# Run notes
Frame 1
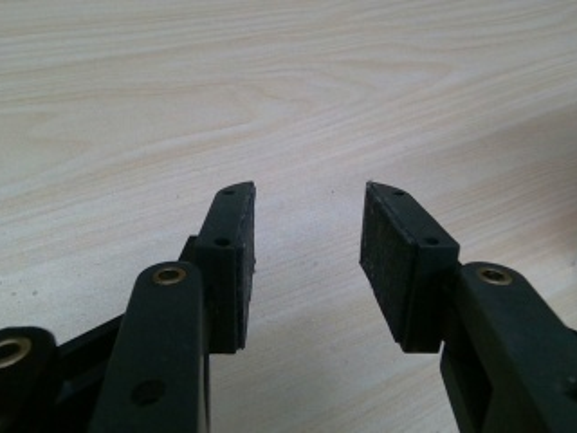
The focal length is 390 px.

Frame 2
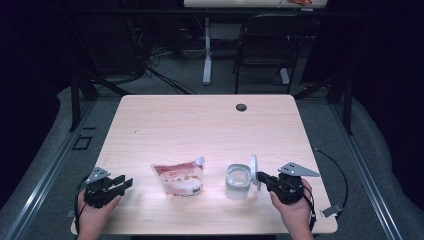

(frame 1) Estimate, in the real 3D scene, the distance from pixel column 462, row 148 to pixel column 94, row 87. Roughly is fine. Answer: roughly 7 in
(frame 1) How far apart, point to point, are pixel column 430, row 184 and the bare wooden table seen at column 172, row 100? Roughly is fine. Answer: My estimate is 5 in.
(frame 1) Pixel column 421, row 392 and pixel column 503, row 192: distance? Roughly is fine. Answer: approx 4 in
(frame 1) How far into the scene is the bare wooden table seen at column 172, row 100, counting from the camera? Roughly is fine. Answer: It's 7 in away.
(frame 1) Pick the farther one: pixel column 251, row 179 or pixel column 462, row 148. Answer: My answer is pixel column 462, row 148.
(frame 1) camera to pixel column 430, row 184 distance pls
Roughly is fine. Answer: Looks like 7 in.
